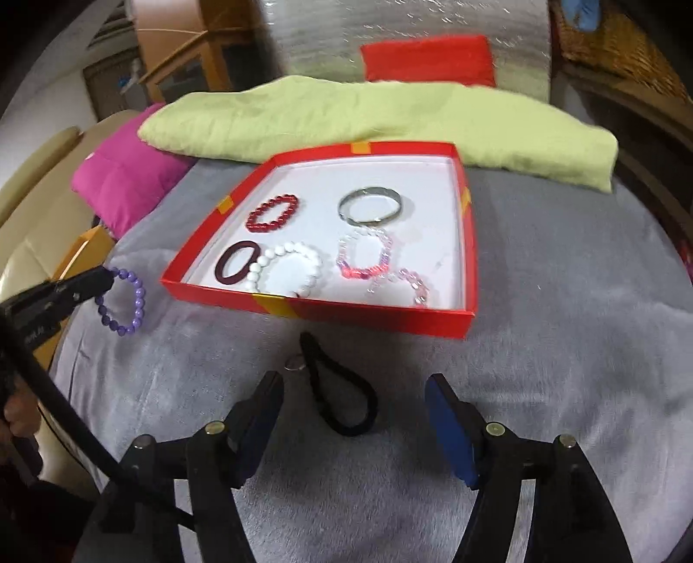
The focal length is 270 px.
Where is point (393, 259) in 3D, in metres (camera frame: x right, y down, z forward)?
(0.033, -0.036, 0.203)

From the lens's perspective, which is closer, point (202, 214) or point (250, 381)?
point (250, 381)

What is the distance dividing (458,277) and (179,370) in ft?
0.750

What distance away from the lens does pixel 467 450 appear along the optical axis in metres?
0.068

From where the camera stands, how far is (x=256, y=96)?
42.7cm

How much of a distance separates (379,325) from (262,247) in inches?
5.64

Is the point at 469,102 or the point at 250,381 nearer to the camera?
the point at 250,381

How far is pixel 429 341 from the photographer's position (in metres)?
0.161

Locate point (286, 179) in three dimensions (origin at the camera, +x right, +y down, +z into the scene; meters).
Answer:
(-0.091, -0.176, 0.334)

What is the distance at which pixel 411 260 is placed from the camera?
0.200 metres

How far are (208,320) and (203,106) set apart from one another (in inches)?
17.93

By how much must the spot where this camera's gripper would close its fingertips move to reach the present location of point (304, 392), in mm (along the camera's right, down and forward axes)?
(-29, 16, 25)

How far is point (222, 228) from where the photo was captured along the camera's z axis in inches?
10.96

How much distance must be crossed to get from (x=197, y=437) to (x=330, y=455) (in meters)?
0.084

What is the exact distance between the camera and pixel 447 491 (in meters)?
0.106

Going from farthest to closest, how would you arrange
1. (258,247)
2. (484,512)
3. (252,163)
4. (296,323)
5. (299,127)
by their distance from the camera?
1. (252,163)
2. (299,127)
3. (258,247)
4. (296,323)
5. (484,512)

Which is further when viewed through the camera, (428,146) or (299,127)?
(299,127)

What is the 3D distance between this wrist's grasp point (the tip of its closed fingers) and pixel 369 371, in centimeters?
2.9

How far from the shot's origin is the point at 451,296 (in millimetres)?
175

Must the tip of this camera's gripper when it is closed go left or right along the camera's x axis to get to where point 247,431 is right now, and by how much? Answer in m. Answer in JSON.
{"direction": "left", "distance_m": 0.034}

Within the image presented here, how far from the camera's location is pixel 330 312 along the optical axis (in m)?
0.165

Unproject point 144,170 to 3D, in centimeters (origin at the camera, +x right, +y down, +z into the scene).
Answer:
(-44.2, -28.9, 38.6)

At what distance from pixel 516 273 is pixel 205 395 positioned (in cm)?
25.2

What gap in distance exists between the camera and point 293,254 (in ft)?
0.740

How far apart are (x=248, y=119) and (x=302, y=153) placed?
0.422 ft

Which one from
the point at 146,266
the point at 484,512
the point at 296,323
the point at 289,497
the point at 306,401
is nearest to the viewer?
the point at 484,512

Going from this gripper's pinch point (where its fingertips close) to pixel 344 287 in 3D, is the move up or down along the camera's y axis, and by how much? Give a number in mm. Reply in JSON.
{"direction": "up", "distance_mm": 50}
